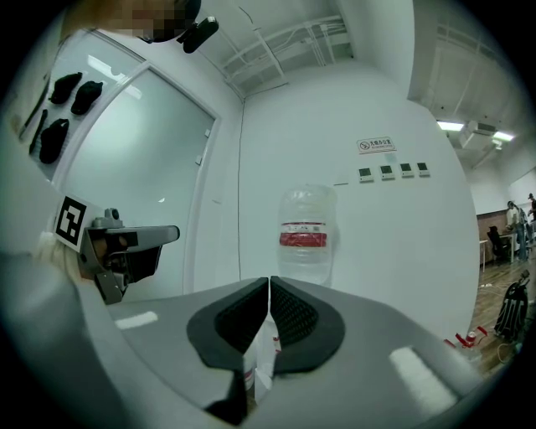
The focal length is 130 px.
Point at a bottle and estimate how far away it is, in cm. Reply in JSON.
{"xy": [305, 235], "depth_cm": 50.4}
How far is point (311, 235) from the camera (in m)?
0.498
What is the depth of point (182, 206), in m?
0.889
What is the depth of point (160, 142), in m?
0.718
